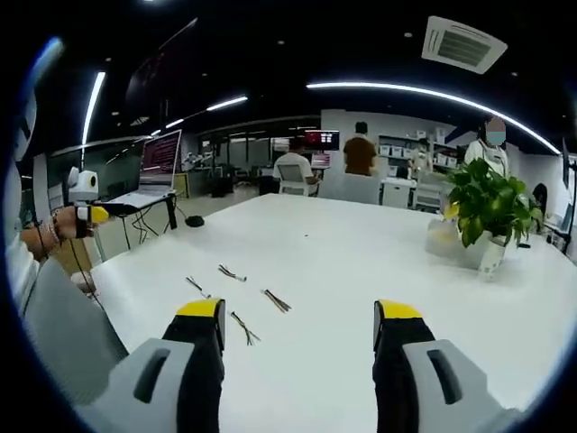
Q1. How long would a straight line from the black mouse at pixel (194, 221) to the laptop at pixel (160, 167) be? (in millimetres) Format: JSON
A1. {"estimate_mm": 285}

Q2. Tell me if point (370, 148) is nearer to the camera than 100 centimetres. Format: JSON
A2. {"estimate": false}

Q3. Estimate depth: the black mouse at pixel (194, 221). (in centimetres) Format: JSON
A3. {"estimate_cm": 69.6}

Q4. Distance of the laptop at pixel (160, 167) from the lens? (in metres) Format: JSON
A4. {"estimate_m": 0.633}

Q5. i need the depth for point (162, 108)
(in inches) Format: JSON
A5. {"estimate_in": 24.5}

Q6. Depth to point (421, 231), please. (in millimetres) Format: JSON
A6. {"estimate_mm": 687}

